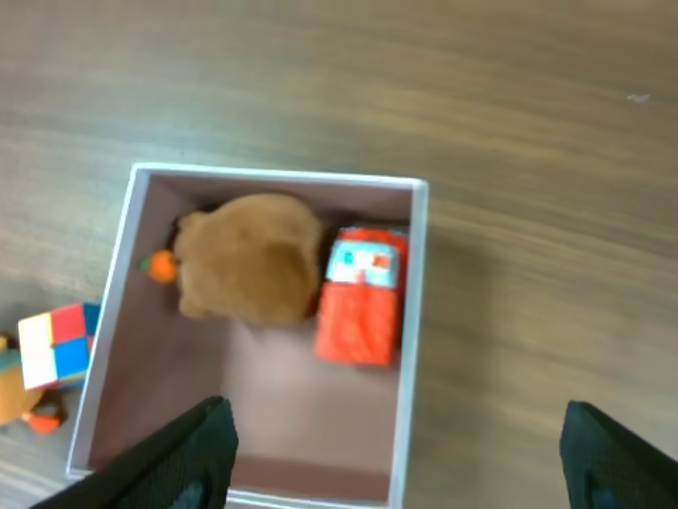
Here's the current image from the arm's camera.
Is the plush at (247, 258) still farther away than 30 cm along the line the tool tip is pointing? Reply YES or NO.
NO

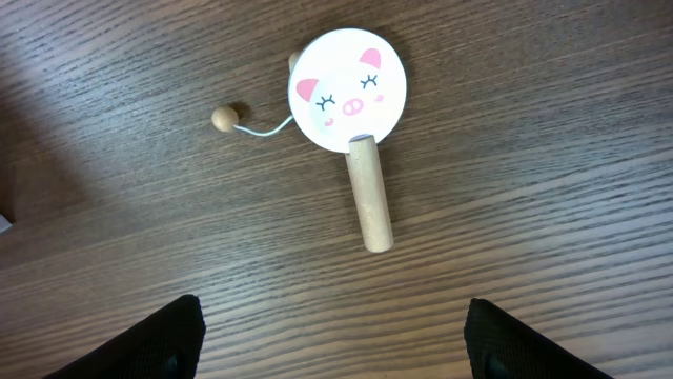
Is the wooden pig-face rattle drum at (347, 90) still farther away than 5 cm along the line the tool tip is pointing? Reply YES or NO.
YES

